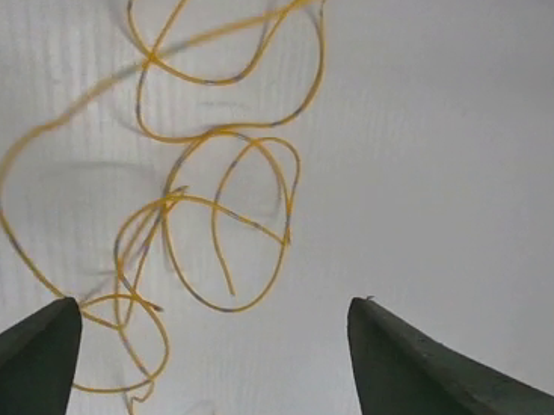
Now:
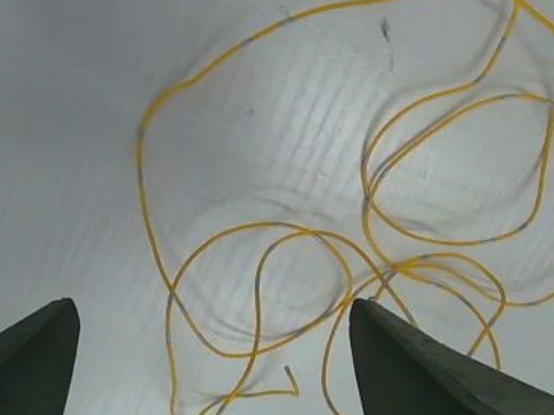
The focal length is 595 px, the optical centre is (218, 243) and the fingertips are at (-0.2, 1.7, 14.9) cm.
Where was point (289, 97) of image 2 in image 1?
out of view
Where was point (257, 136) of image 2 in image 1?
out of view
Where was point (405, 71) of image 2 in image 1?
out of view
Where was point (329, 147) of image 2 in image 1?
[48, 52]
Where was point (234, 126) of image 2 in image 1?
out of view
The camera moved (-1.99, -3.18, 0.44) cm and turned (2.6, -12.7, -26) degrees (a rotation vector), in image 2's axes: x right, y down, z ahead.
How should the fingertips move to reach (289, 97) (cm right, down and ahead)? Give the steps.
Match in image 1: out of view, so can't triangulate
Depth ≈ 19.6 cm
Right of the camera = (x - centre x) × depth / focal length = (289 - 218) × 19.6 / 595 = 2.3 cm
Down from the camera = (y - centre y) × depth / focal length = (97 - 243) × 19.6 / 595 = -4.8 cm
From the fingertips = (right, down, depth) - fingertips = (2.3, -4.8, 19.6) - (-0.2, 1.7, 14.9) = (2.5, -6.5, 4.7) cm
Would the fingertips close on that exact spot? no
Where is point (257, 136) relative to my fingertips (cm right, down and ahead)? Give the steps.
Match in image 1: out of view, so can't triangulate
Depth ≈ 20.1 cm
Right of the camera = (x - centre x) × depth / focal length = (257 - 218) × 20.1 / 595 = 1.3 cm
Down from the camera = (y - centre y) × depth / focal length = (136 - 243) × 20.1 / 595 = -3.6 cm
From the fingertips = (right, down, depth) - fingertips = (1.3, -3.6, 20.1) - (-0.2, 1.7, 14.9) = (1.5, -5.3, 5.2) cm
Would the fingertips close on that exact spot? no
